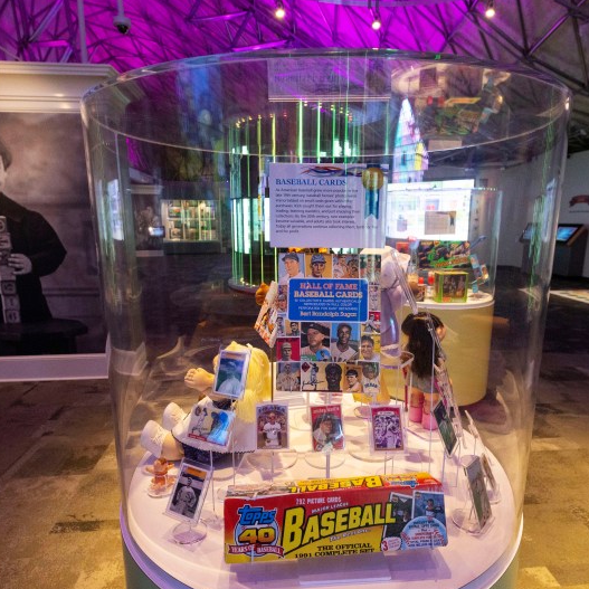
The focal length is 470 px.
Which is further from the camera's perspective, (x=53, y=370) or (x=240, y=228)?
(x=53, y=370)

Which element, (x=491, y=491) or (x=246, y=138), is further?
(x=246, y=138)

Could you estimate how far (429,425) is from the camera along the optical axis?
1782 millimetres

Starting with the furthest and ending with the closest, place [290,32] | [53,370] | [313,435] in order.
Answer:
1. [290,32]
2. [53,370]
3. [313,435]

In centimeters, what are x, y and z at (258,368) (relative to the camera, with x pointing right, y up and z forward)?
(-12, -25, 158)

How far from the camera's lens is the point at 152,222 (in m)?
1.73

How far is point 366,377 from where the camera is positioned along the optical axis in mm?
1281

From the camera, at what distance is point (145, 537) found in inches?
49.3

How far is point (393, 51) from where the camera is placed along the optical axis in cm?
104

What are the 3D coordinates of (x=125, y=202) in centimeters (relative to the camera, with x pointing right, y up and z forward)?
(-54, 29, 151)

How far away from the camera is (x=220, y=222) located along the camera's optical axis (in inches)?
67.0

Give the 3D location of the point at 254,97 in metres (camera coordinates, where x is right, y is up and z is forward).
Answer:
(-0.11, 0.55, 1.33)

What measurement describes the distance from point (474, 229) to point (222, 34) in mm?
16284

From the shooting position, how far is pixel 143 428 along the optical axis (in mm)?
1673

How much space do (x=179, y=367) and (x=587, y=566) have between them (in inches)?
104

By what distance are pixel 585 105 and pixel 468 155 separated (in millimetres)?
9846

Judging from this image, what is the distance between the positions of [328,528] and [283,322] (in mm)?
511

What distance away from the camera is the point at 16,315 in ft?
15.0

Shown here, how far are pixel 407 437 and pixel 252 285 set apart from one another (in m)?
0.87

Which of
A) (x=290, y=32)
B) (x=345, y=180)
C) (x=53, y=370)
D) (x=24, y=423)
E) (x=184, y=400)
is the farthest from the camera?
(x=290, y=32)

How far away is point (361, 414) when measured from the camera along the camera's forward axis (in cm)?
188

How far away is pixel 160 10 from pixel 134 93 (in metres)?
17.7

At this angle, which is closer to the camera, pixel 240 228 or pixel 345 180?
pixel 345 180
